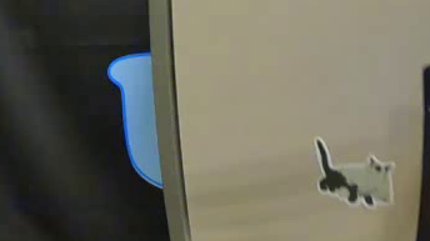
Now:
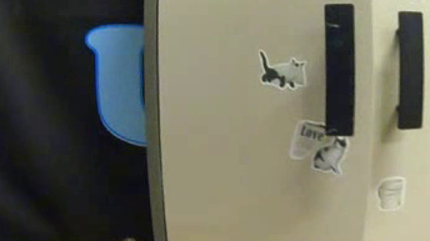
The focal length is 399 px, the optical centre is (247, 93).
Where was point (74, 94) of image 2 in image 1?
[99, 133]
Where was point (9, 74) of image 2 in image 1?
[26, 112]
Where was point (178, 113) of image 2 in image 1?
[214, 211]
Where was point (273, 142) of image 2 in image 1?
out of view
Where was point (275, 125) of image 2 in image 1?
[361, 238]
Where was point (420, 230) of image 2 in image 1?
out of view
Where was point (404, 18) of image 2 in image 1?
out of view
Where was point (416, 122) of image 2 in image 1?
out of view
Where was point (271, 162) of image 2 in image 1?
out of view
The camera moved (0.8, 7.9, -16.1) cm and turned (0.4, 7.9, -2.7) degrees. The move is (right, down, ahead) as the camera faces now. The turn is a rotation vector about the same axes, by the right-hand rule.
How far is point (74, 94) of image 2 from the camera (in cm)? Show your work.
Same point in image 1: (99, 133)
Lens distortion: too large to triangulate
Estimated depth ≈ 85.8 cm
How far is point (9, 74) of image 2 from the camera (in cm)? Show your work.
Same point in image 1: (26, 112)
Lens distortion: too large to triangulate
Estimated depth ≈ 84.3 cm
